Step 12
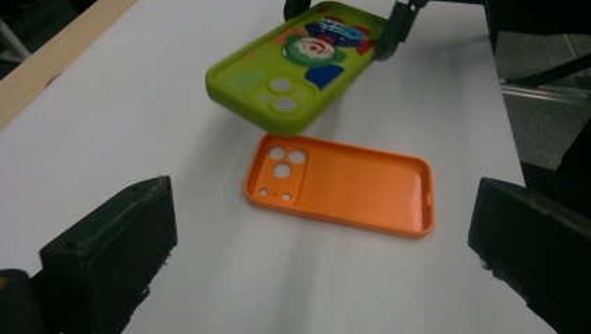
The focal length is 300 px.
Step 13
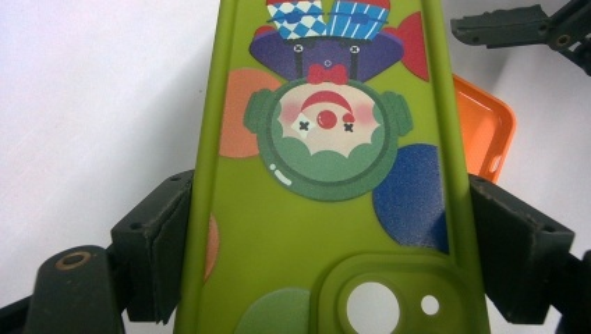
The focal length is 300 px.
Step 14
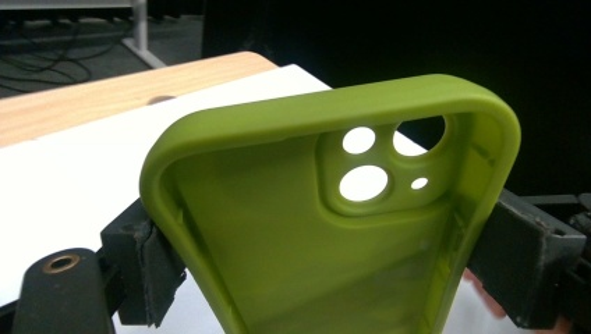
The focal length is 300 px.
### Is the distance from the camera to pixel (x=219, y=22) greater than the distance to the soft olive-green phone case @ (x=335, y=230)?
Yes

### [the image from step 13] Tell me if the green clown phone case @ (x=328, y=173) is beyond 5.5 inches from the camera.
No

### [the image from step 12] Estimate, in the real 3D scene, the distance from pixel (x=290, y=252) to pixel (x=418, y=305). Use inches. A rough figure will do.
4 inches

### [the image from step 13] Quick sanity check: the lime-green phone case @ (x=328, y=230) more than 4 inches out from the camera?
No

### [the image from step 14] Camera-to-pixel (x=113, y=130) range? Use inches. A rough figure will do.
12 inches

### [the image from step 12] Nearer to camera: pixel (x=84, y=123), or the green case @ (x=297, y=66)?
The green case @ (x=297, y=66)

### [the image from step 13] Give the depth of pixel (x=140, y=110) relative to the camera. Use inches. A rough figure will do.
7 inches

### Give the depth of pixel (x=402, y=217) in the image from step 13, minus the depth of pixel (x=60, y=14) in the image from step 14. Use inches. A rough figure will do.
-60 inches

